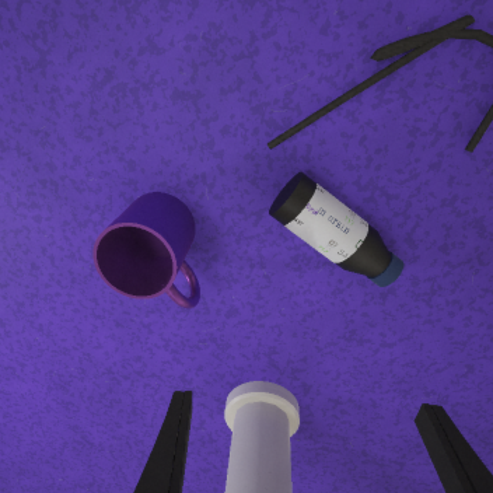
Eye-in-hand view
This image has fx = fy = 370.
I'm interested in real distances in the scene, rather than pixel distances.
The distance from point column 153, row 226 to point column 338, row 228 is 14.6 centimeters.
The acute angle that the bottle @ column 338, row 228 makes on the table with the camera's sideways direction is 37 deg.
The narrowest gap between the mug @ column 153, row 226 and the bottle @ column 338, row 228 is 7.3 centimeters.
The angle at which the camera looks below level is 64 deg.
